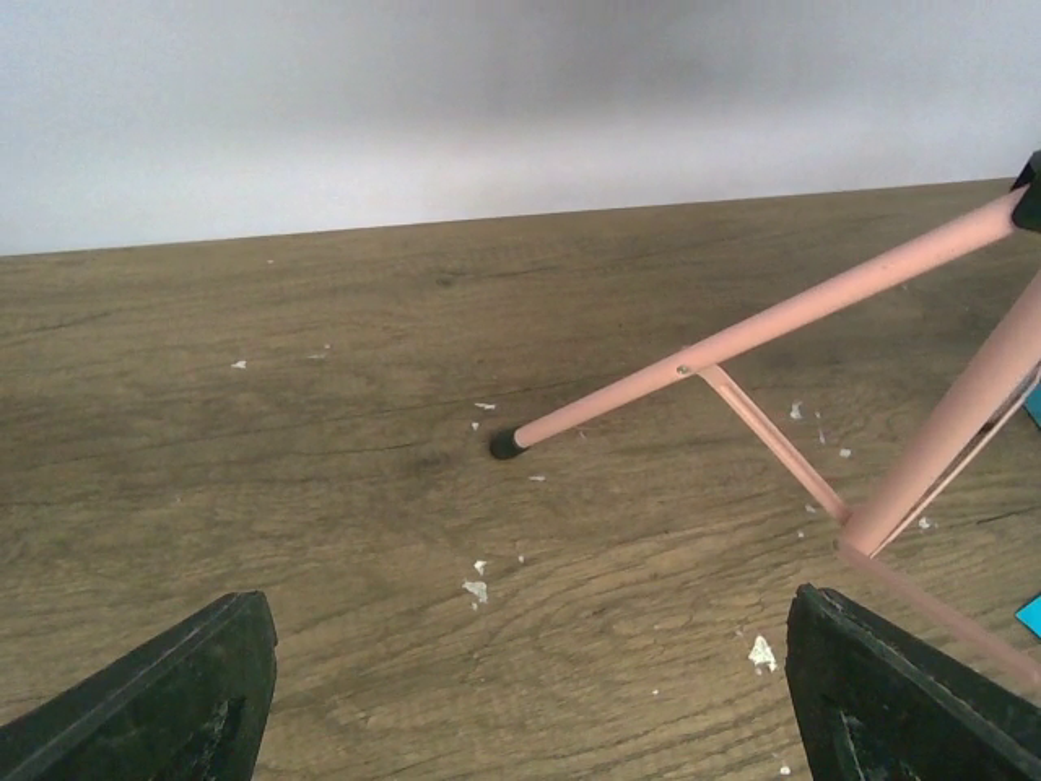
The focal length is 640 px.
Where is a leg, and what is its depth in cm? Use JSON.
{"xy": [988, 223], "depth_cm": 22.7}
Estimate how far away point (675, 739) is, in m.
0.32
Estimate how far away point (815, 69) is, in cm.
59.8
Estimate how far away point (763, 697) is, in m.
0.34
